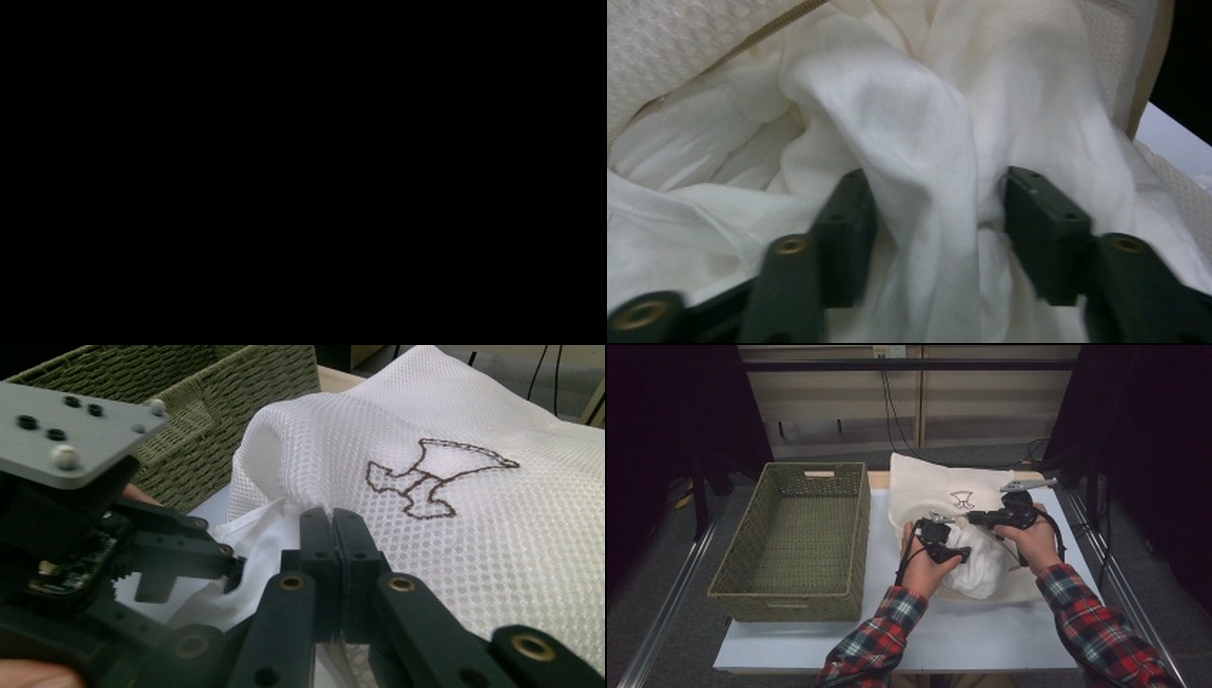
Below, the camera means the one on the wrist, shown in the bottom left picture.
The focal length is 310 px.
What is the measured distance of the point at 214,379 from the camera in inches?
11.76

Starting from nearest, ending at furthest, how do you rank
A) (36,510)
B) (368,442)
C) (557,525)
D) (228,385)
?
(36,510), (557,525), (368,442), (228,385)

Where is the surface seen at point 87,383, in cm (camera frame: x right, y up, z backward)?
(-29.8, 18.5, -42.7)

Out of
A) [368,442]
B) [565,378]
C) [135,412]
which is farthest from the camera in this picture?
[565,378]

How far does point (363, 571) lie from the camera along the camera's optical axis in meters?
0.08

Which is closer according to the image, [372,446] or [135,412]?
[135,412]

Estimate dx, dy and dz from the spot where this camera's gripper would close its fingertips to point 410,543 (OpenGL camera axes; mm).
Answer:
(40, -6, -29)

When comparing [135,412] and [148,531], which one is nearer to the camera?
[135,412]

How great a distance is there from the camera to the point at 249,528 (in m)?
0.17

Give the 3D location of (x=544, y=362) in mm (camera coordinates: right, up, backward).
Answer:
(914, 577, -1162)

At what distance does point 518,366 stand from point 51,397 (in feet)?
6.64

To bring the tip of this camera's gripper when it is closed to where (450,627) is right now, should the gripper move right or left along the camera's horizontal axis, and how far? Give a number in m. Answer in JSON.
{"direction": "right", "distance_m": 0.018}

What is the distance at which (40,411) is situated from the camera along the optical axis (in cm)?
9.2

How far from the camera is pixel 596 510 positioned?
0.15 meters

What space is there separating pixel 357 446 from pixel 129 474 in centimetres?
11.3

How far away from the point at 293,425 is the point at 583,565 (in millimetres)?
138

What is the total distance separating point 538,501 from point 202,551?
174 mm

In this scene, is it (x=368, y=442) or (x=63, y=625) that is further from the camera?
(x=368, y=442)

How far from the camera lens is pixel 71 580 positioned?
11.3cm

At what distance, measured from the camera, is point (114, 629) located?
0.11 metres

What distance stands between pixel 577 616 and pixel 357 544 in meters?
0.09

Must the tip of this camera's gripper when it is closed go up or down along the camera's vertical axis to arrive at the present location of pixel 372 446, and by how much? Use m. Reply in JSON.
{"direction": "up", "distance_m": 0.046}

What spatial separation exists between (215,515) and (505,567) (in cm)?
27.4

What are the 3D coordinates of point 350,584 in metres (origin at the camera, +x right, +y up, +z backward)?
(0.012, -0.017, -0.078)

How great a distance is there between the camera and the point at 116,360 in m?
0.44

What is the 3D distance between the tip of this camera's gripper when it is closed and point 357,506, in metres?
0.05

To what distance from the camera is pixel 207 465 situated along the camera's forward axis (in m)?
0.34
